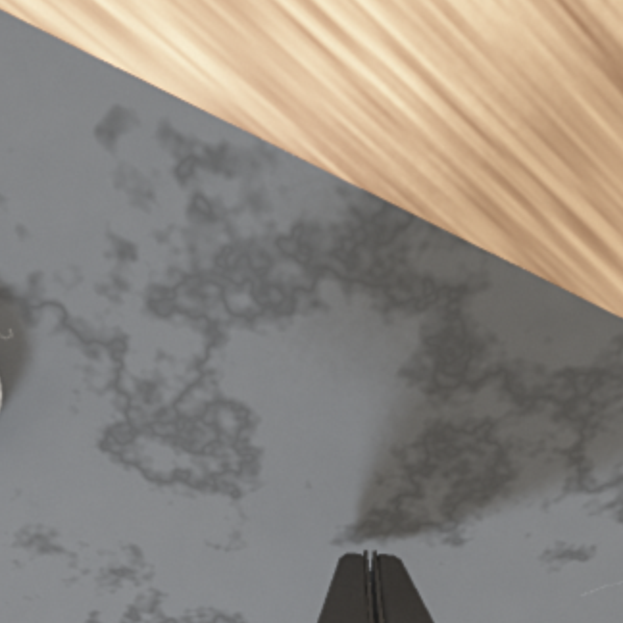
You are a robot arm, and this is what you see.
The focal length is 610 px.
the spot at pixel (458, 439) separation from fingertips: 1.0 inches
